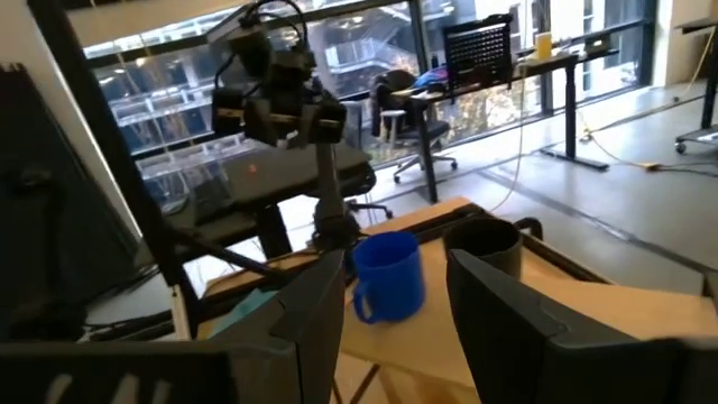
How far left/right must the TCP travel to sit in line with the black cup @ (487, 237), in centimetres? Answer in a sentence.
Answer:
The lateral move that lines the hand up with the black cup @ (487, 237) is 12.5cm right.
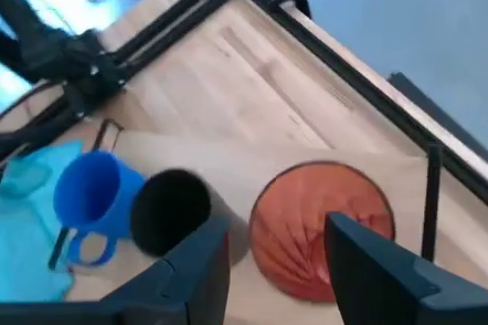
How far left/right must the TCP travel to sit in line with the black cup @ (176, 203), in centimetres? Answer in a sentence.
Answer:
The lateral move that lines the hand up with the black cup @ (176, 203) is 7.8cm left.
